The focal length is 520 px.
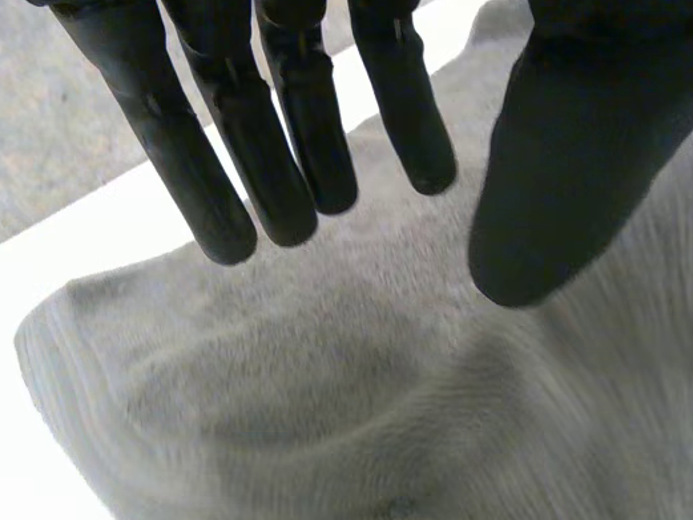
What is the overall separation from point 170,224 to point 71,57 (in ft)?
0.825

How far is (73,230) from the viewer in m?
0.539

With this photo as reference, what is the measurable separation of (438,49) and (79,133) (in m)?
0.413

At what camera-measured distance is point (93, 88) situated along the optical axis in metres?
0.588

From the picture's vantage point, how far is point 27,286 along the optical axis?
0.461 meters

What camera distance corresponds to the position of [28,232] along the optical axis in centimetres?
59.1

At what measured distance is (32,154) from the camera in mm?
582

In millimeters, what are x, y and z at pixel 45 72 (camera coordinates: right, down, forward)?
(-314, -196, 562)

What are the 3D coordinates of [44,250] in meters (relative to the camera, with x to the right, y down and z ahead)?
(-0.294, -0.009, 0.523)

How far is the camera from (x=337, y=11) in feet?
2.242

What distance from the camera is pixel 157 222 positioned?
475 millimetres

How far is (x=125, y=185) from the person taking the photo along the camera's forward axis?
1.939 ft

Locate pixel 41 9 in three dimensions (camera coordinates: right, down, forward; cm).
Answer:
(-30.7, -25.3, 54.4)

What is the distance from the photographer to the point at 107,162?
0.619 metres
